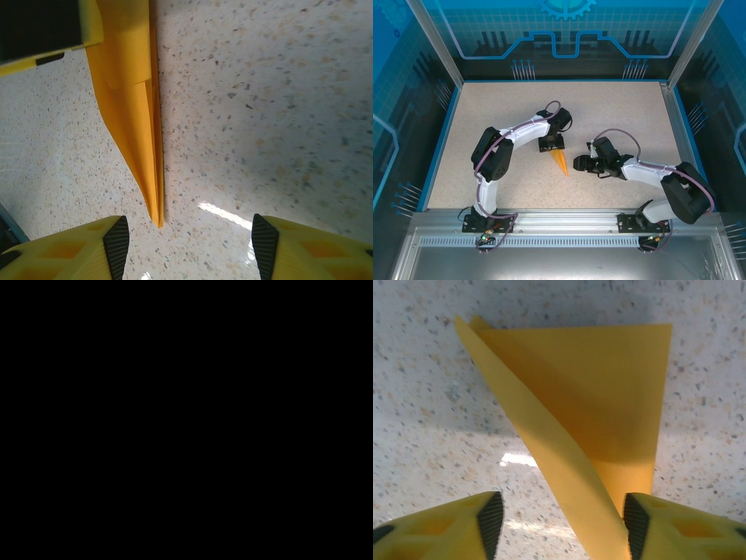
<question>Compared with the point at <2, 190>, is the point at <108, 52> farther from the camera?</question>
<answer>no</answer>
<question>The black-and-yellow block seen at <40, 29> or the point at <20, 154>, farther from camera? Use a full sentence.</question>
<answer>Of the black-and-yellow block seen at <40, 29> and the point at <20, 154>, the camera is farther from the point at <20, 154>.</answer>
<question>In this picture, how far from the camera is the point at <360, 107>? Use a full sentence.</question>
<answer>Seen from the camera, the point at <360, 107> lies at a depth of 3.5 inches.</answer>
<question>The point at <165, 190> and the point at <86, 245>: which one is nearer to the camera? Use a full sentence.</question>
<answer>Between the point at <165, 190> and the point at <86, 245>, the one closer to the camera is the point at <86, 245>.</answer>
<question>Has the point at <146, 68> got more than 9 inches of space between it and the camera?</question>
<answer>no</answer>
<question>distance from the black-and-yellow block seen at <40, 29> to the point at <108, 52>? Use a full sentence.</question>
<answer>The point at <108, 52> lies at a distance from the black-and-yellow block seen at <40, 29> of about 3.1 inches.</answer>
